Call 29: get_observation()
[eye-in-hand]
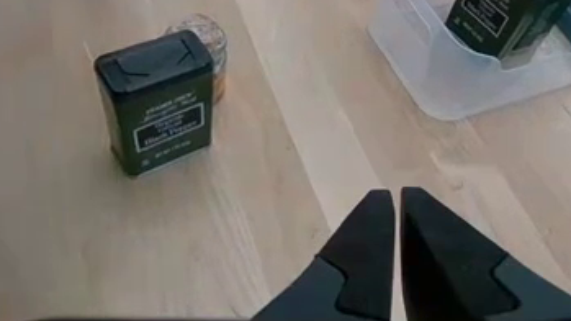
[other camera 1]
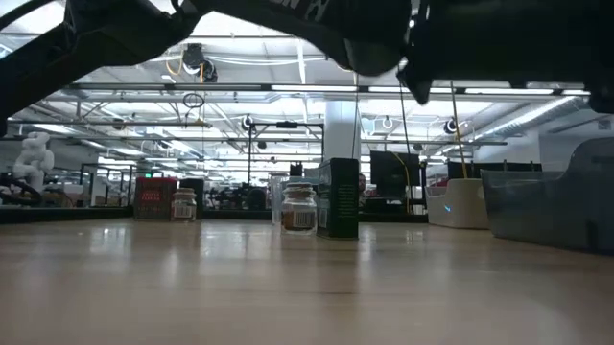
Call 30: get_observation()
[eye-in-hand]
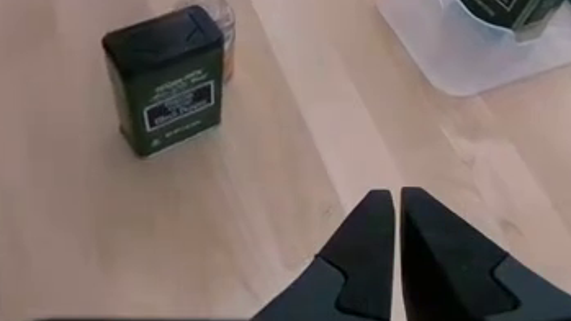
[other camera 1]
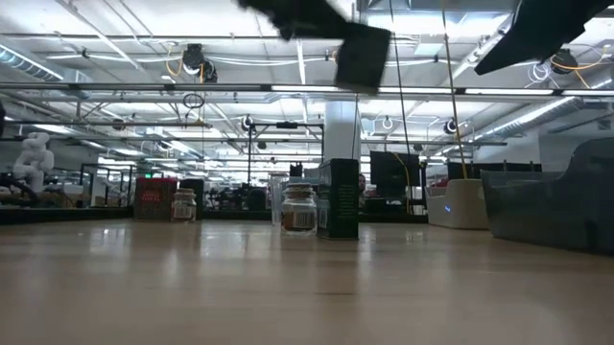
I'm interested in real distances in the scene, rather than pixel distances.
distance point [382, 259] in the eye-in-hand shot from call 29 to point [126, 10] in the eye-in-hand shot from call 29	0.395 meters
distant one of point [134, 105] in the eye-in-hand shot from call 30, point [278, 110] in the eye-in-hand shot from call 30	Point [278, 110] in the eye-in-hand shot from call 30
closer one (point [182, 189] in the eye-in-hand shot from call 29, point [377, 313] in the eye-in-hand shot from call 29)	Point [377, 313] in the eye-in-hand shot from call 29
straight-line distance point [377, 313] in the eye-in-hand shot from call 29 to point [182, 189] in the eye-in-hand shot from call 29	0.292 meters
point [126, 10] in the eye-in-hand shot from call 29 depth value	0.419 meters
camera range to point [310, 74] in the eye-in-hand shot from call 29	0.409 meters
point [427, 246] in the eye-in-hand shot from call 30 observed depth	0.077 meters
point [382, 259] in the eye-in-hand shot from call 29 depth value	0.073 meters
